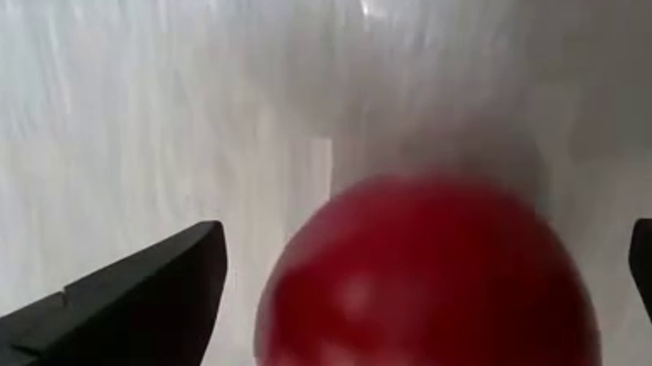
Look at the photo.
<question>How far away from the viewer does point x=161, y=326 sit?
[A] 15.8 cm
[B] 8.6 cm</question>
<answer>[B]</answer>
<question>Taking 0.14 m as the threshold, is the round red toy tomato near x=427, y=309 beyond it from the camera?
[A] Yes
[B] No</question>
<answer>[B]</answer>
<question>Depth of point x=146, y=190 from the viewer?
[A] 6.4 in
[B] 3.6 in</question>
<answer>[A]</answer>
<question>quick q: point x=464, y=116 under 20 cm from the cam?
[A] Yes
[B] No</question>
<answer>[A]</answer>
